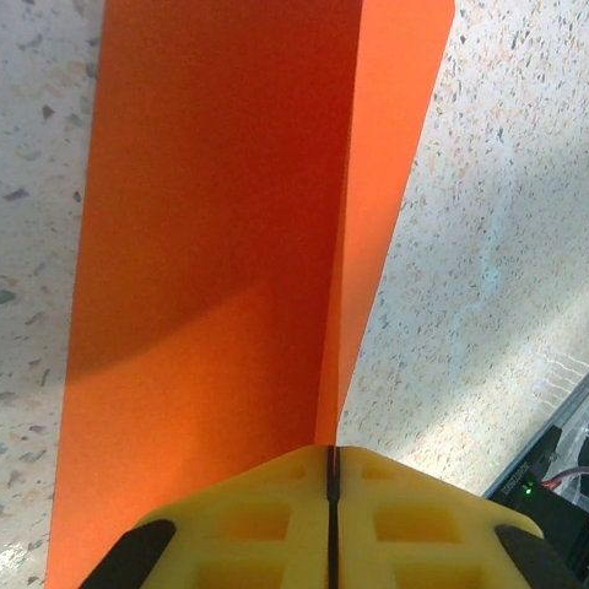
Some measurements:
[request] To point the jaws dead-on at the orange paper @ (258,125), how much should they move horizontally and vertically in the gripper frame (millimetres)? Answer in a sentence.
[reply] I'd say 17 mm to the left and 58 mm up.
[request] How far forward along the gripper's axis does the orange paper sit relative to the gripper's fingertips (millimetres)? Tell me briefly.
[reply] Close to 42 mm.
